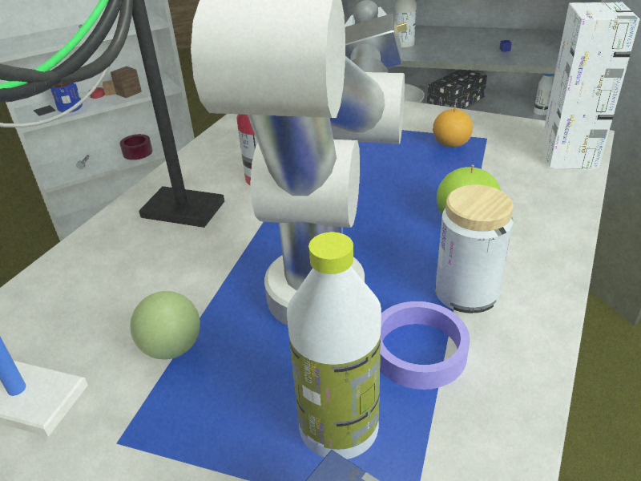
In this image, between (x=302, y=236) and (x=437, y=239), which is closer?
(x=302, y=236)

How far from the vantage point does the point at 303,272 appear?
1.943ft

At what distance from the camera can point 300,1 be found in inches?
14.86

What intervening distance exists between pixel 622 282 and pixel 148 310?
150.9cm

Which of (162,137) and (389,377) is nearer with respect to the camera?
(389,377)

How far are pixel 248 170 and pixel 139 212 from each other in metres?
0.159

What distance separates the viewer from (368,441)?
49.4 centimetres

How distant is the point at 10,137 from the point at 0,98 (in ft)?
8.792

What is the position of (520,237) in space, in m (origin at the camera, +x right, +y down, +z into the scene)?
(0.244, -0.003, 0.723)

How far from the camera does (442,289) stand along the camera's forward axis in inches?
24.40

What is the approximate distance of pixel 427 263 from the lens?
2.269 feet

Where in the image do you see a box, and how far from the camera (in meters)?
[587, 82], 0.768 meters

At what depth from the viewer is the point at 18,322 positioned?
644 mm

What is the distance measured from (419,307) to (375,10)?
50.8 centimetres

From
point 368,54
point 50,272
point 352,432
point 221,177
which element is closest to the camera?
point 352,432

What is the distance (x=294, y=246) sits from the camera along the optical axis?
0.576 meters

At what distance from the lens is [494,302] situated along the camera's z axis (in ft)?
2.029

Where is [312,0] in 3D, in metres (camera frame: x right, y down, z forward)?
(-0.005, -0.153, 0.378)
